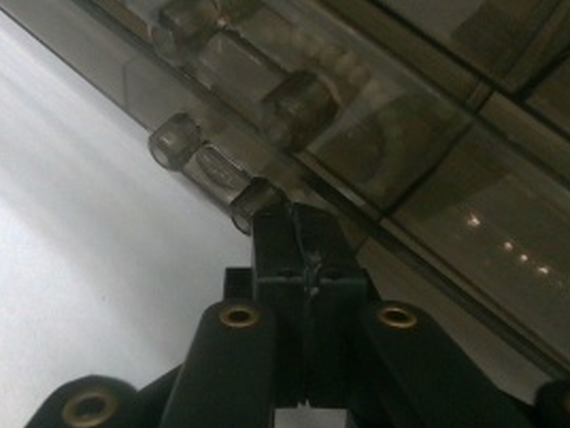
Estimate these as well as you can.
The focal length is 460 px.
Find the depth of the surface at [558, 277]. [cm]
8.0 centimetres
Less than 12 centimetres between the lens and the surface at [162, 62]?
yes
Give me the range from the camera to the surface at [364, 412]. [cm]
6.9 centimetres
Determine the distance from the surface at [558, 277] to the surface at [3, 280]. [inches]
4.5 inches
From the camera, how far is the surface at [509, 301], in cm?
9.0 centimetres
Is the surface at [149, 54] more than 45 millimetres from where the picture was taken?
yes
